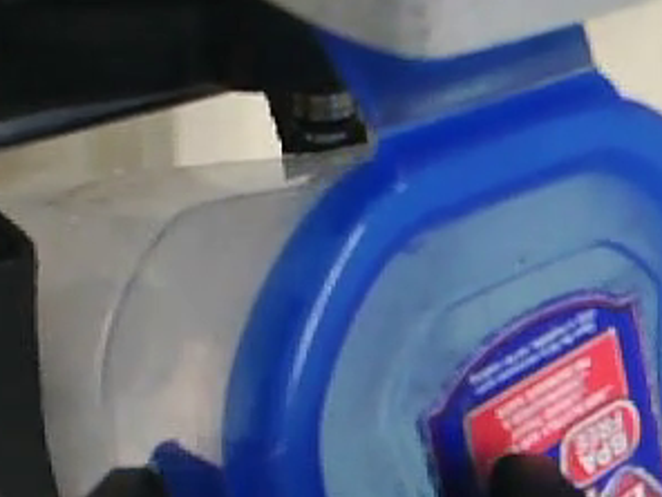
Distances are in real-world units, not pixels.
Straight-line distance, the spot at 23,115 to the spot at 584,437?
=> 7.2 centimetres
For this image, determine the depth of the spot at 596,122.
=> 11.8 centimetres
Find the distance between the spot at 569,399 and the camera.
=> 12.3 centimetres
